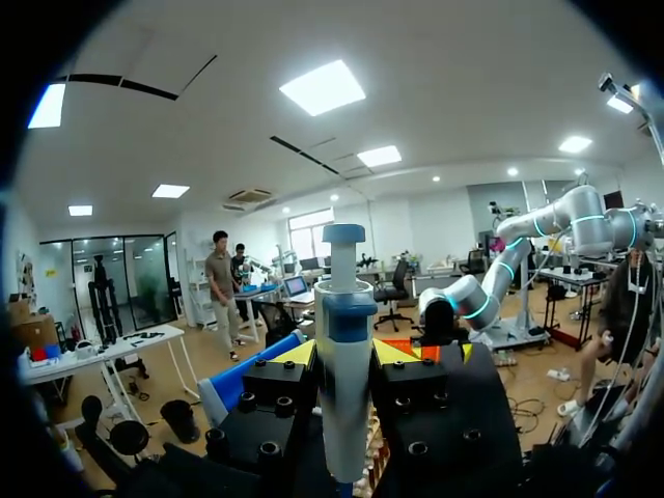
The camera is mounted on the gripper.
Give the depth of the surface at (430, 132) relative to the camera. (Unit: metres) Tell me briefly.
The surface at (430, 132) sits about 2.39 m away.
The pipette seen at (346, 384) further away than the surface at (474, 251)? Answer yes or no.
no
How far from the camera would you say the surface at (237, 190) is in metres? Tell me briefly.
The depth is 3.65 m.
how far between the pipette seen at (346, 384) and the surface at (388, 191)
(Unit: metres) Tell me briefly.
Somewhere around 5.29 m.
Tell me the distance from the camera to the surface at (388, 191). (Unit: metres) Tell me briefly.
4.98 m.
Work out how far the surface at (522, 174) is from the camera's viewpoint. (Unit: metres) Tell me briefly.
3.57 m or so.
How far off is the surface at (299, 225) from whoever took this picture in metres? Tell me briefly.
I'd estimate 6.23 m.
Work out how far the surface at (273, 112) is from the camera's viewpoint. (Unit: metres) Tell me briefly.
Roughly 1.74 m from the viewpoint.
